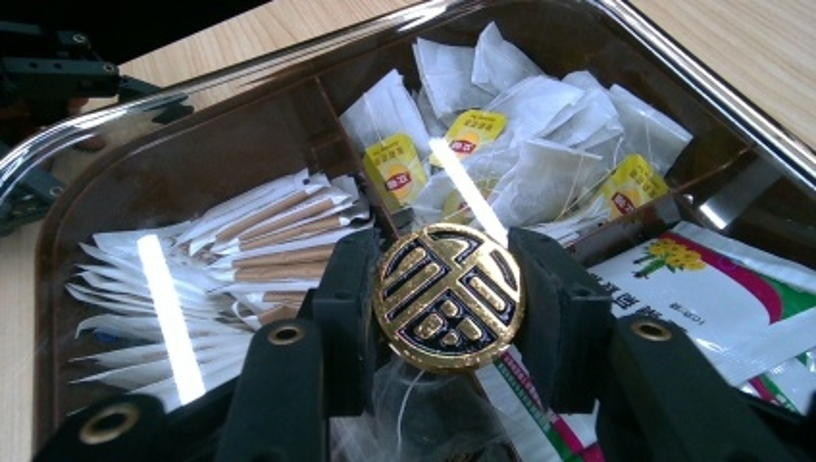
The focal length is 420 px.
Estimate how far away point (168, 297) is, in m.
0.160
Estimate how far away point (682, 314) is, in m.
0.133
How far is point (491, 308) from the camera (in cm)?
8.5
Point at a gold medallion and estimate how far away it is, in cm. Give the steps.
Pixel: (445, 297)
Endpoints: (447, 224), (447, 370)
Size in pixels = 370 - 224 = 146 px
Physical size ~ 3.2 cm
Distance from the camera = focal length * physical size / size in pixels = 420 * 3.2 / 146 = 9.2 cm
